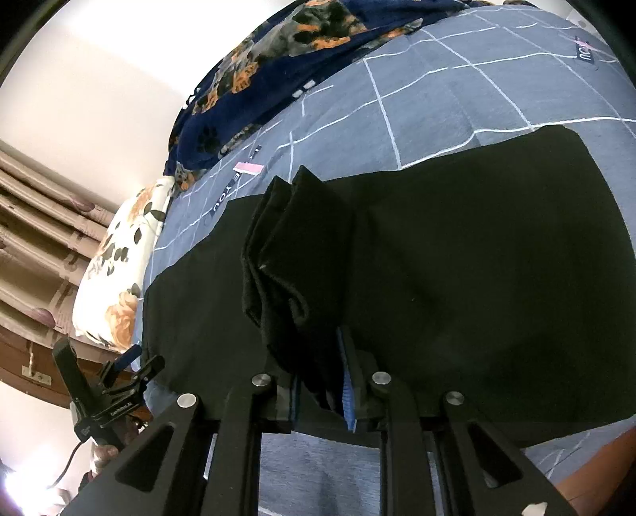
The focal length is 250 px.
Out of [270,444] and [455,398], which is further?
[270,444]

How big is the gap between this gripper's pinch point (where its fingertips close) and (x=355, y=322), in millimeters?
23

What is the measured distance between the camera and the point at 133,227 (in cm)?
62.1

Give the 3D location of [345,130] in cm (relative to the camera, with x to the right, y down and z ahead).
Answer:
(3.1, -15.2, 23.5)

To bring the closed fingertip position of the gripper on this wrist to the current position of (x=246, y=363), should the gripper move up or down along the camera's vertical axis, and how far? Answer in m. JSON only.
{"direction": "down", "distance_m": 0.042}

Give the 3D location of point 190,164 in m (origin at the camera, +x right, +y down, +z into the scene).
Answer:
(-0.307, -0.255, 0.498)

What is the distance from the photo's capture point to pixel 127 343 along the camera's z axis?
51.7 centimetres

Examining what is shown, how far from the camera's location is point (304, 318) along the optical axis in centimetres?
9.8

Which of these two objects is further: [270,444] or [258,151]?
[258,151]

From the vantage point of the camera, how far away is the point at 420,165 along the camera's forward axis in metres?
0.148

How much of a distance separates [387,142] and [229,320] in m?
0.219

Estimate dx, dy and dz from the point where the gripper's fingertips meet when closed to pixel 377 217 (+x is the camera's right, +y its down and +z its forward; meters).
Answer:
(0.038, -0.070, 0.024)

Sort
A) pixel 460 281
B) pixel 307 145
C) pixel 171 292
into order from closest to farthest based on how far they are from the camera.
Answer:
1. pixel 460 281
2. pixel 307 145
3. pixel 171 292

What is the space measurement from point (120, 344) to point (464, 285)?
2.602 feet

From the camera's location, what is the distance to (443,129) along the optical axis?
157mm

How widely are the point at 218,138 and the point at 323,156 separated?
32.9cm

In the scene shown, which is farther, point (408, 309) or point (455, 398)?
point (408, 309)

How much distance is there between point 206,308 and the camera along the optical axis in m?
0.250

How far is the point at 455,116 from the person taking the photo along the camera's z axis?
0.152 metres

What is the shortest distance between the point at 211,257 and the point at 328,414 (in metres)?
0.221

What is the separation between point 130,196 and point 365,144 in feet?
3.544

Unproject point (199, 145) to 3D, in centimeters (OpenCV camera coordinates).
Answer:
(-26.5, -28.0, 45.4)

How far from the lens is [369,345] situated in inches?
5.05

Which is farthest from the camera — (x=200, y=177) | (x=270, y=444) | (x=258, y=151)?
(x=200, y=177)

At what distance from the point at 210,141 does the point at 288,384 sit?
53.2cm

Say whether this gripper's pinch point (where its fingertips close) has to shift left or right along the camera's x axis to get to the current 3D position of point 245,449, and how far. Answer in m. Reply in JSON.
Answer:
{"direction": "left", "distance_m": 0.019}

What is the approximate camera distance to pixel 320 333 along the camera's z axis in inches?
4.03
